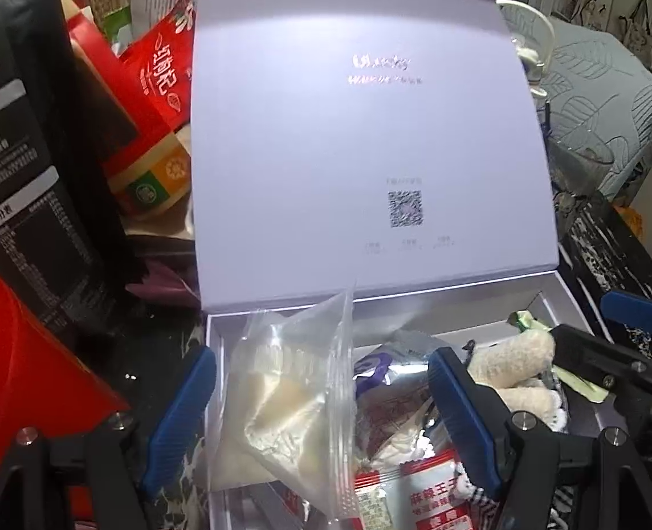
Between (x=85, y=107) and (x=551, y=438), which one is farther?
(x=85, y=107)

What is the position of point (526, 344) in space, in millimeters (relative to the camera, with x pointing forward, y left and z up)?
(127, -84, -34)

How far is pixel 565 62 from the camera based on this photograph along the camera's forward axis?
44.1 centimetres

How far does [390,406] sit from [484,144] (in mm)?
158

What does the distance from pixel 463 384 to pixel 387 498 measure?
0.084 m

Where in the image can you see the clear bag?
[292, 401]

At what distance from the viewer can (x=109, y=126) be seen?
14.3 centimetres

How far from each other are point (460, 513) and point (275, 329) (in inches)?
5.05

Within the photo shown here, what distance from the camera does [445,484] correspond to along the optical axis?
0.452 ft

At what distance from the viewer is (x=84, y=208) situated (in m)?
0.157

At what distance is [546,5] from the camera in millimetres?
1125

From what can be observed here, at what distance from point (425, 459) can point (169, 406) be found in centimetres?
12.1

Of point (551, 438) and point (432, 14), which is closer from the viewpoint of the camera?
point (551, 438)

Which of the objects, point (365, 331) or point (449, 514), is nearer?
point (449, 514)

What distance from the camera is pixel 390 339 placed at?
0.717 feet

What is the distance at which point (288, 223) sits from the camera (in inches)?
7.00

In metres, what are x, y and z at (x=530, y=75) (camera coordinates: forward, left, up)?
(0.273, -0.210, 0.191)

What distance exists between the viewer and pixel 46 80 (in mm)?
105
